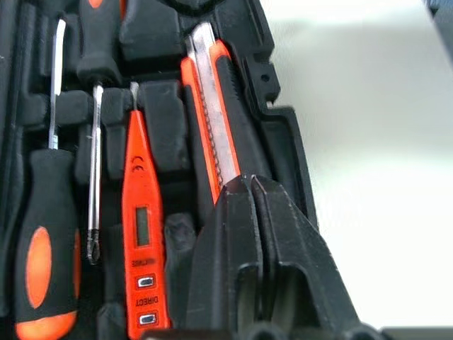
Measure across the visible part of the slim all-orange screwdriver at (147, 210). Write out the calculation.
True size ≈ 1.7 cm
Edge pixels: (122, 212), (162, 209)
Apparent size = √((162 - 122)² + (212 - 209)²) = 40 px
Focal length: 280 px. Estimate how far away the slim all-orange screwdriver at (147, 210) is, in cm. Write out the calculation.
Distance from the camera = focal length · true size / apparent size = 280 · 1.7 / 40 = 11.9 cm
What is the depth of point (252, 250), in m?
0.061
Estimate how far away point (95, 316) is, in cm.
11.4
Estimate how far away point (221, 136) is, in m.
0.137
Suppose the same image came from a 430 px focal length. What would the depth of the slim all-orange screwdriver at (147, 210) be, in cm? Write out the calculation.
Distance from the camera = focal length · true size / apparent size = 430 · 1.7 / 40 = 18.3 cm
